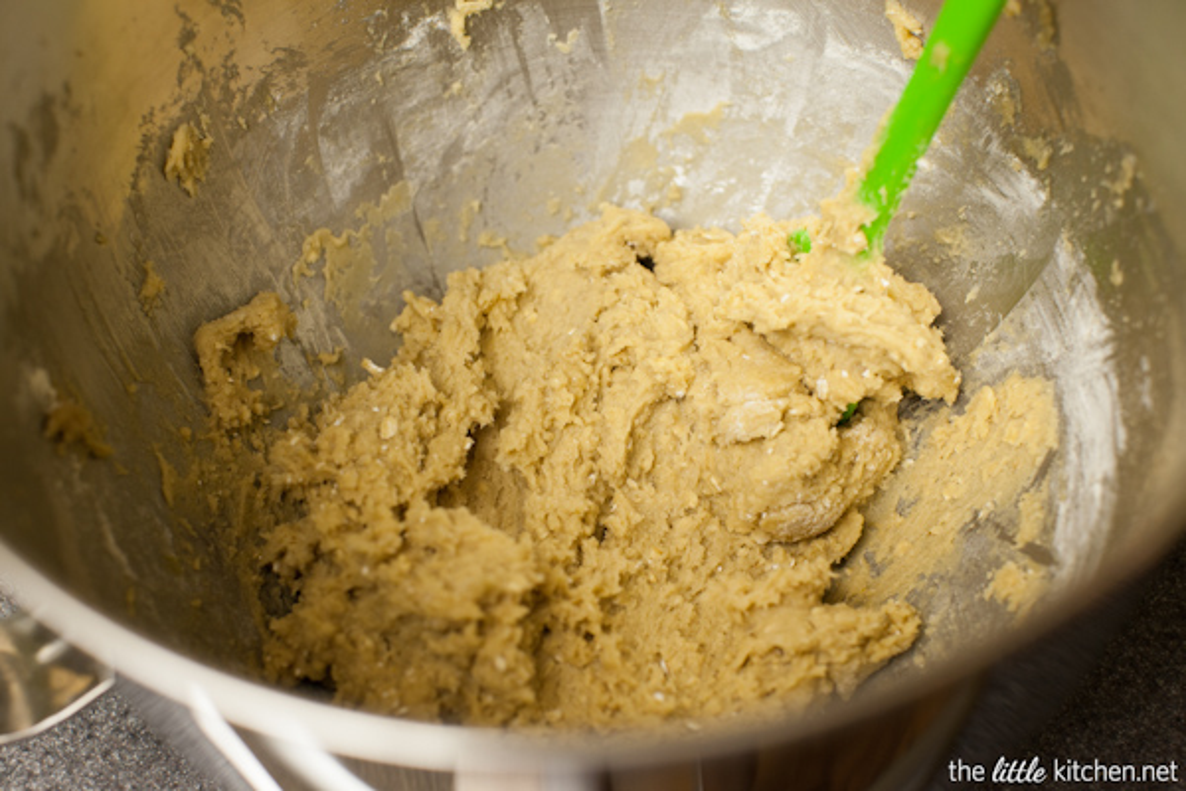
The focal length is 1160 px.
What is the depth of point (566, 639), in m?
0.23
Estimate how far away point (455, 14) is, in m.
0.27
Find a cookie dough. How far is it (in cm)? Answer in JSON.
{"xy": [593, 477], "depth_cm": 25.2}
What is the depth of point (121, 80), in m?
0.23
